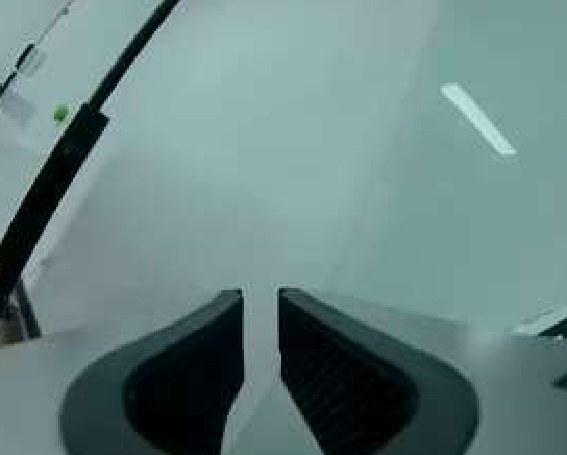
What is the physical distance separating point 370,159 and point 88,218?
4.529ft

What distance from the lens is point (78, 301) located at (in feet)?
4.153

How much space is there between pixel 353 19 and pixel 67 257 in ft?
5.614

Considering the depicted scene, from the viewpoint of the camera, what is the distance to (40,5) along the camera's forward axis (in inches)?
70.06

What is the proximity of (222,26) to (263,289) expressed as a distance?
4.677 feet

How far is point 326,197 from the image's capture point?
2.794ft

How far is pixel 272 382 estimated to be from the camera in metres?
0.775

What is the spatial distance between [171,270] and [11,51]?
2.559 meters

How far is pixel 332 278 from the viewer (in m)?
0.783

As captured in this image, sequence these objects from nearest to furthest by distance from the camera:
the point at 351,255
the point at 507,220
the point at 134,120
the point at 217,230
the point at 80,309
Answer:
1. the point at 507,220
2. the point at 351,255
3. the point at 217,230
4. the point at 80,309
5. the point at 134,120

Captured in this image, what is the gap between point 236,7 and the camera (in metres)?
1.457

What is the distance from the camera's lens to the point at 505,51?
2.180 ft

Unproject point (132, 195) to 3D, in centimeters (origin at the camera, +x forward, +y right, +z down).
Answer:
(131.1, -67.1, -12.2)

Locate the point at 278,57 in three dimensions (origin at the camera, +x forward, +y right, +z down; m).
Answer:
(1.129, -0.013, -0.674)

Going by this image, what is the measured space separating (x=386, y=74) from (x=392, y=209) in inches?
16.80

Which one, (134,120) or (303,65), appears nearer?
(303,65)

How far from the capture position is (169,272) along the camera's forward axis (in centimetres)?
106.0

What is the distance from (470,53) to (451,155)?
324mm

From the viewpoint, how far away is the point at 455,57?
2.428 ft

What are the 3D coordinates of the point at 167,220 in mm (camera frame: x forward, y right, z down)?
(1144, -431, -16)

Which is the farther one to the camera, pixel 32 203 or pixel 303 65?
pixel 303 65

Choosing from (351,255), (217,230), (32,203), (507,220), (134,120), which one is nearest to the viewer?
(32,203)

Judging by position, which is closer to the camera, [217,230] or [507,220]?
[507,220]
